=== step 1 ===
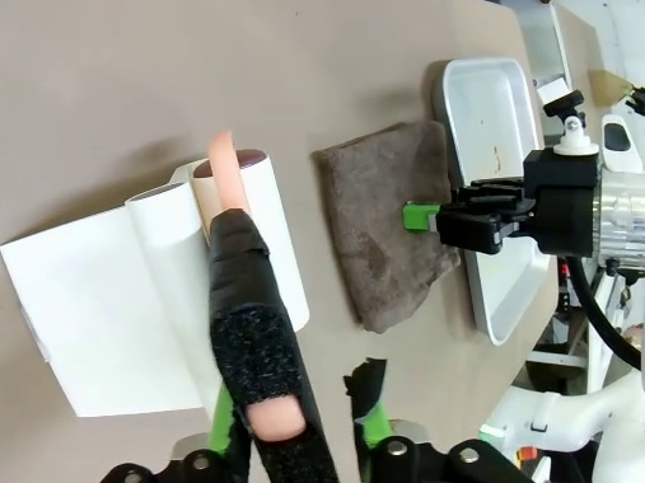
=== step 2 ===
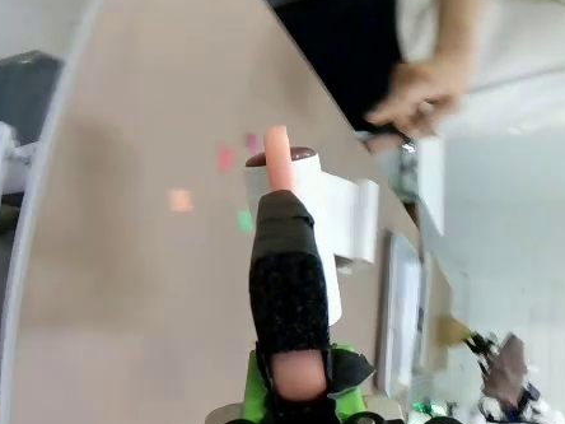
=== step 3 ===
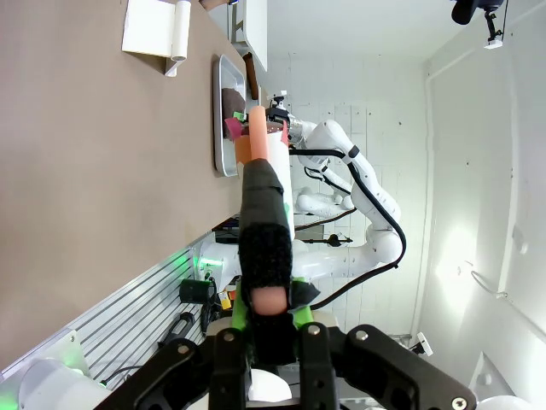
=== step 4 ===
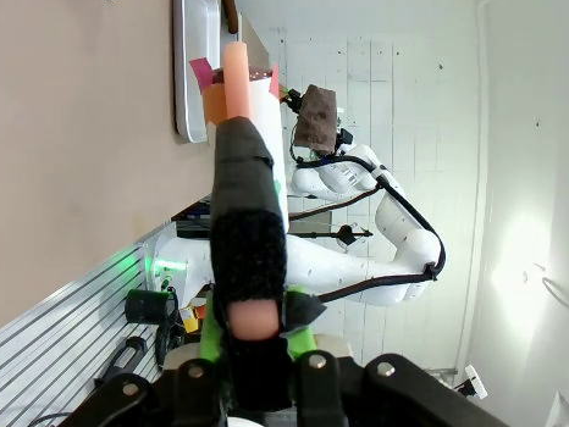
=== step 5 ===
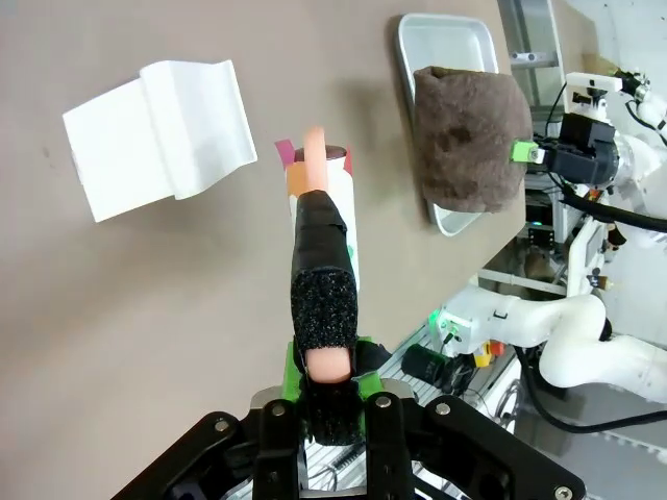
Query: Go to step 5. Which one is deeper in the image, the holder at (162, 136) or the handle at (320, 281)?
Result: the holder
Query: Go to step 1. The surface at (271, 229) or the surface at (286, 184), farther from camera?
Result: the surface at (286, 184)
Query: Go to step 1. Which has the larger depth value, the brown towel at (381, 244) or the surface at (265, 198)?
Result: the brown towel at (381, 244)
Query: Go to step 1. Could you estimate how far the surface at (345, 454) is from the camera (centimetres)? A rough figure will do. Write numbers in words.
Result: thirty-eight centimetres
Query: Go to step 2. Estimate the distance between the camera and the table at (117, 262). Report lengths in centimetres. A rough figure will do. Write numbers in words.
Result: thirty centimetres
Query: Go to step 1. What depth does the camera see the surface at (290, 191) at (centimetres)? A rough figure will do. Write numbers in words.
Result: thirty-four centimetres
